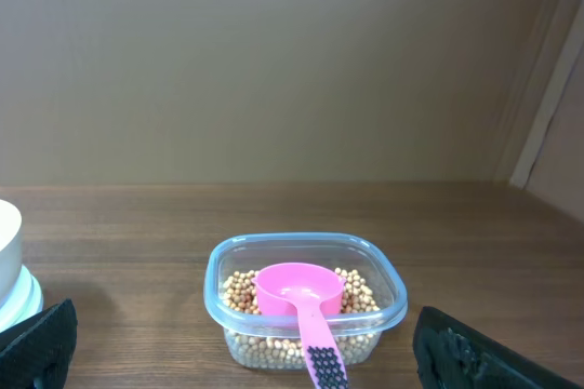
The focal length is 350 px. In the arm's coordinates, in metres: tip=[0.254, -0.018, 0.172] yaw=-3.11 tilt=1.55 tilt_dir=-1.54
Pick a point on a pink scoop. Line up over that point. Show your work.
Pink scoop: at (299, 286)
Going straight down, the gripper lands: below the image
Offset right in the image ~ 0.051 m
Offset up in the image ~ 0.182 m
Image right, in the arm's axes = (cos(yaw), sin(yaw)) = (cos(-3.11), sin(-3.11)) = (-1.000, -0.032)
Image up, in the arm's axes = (-sin(yaw), cos(yaw)) = (0.032, -1.000)
Move = offset right * image right + offset up * image up = 0.051 * (-1.000, -0.032) + 0.182 * (0.032, -1.000) = (-0.045, -0.184) m
New position = tip + move = (0.254, -0.018) + (-0.045, -0.184) = (0.209, -0.202) m
Length of the move = sqrt((-0.045)**2 + (-0.184)**2) = 0.189 m
Lined up already (within 0.02 m)? 0.189 >= 0.02, so no
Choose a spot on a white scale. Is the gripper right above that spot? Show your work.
White scale: at (23, 304)
Going straight down, the gripper lands: below the image
Offset right in the image ~ -0.195 m
Offset up in the image ~ 0.164 m
Image right, in the arm's axes = (cos(yaw), sin(yaw)) = (cos(-3.11), sin(-3.11)) = (-1.000, -0.032)
Image up, in the arm's axes = (-sin(yaw), cos(yaw)) = (0.032, -1.000)
Move = offset right * image right + offset up * image up = -0.195 * (-1.000, -0.032) + 0.164 * (0.032, -1.000) = (0.200, -0.158) m
New position = tip + move = (0.254, -0.018) + (0.200, -0.158) = (0.454, -0.176) m
Length of the move = sqrt(0.200**2 + (-0.158)**2) = 0.255 m
Lined up (within 0.02 m)? 0.255 >= 0.02, so no
